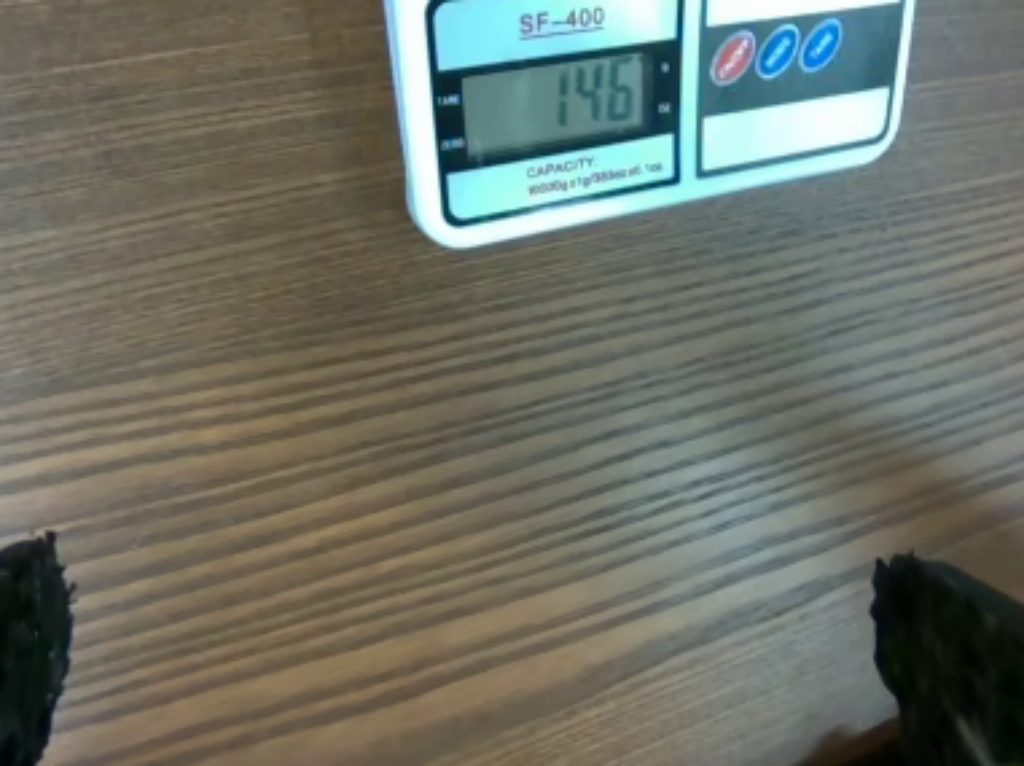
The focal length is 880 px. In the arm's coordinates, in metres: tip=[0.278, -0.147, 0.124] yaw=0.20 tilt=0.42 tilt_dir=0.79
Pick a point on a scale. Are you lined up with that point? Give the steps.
Scale: at (649, 1)
Where the gripper would land: (297, 300)
Error right in the image ≈ 0.086 m
Error up in the image ≈ 0.074 m
Image right, in the arm's axes = (cos(yaw), sin(yaw)) = (cos(0.20), sin(0.20)) = (0.980, 0.199)
Image up, in the arm's axes = (-sin(yaw), cos(yaw)) = (-0.199, 0.980)
Move = error right × image right + error up × image up = 0.086 × (0.980, 0.199) + 0.074 × (-0.199, 0.980) = (0.070, 0.090) m
Goal = tip + move = (0.278, -0.147) + (0.070, 0.090) = (0.348, -0.057) m
Length of the move = √(0.070² + 0.090²) = 0.114 m
Lined up (within 0.02 m)? 0.114 ≥ 0.02, so no
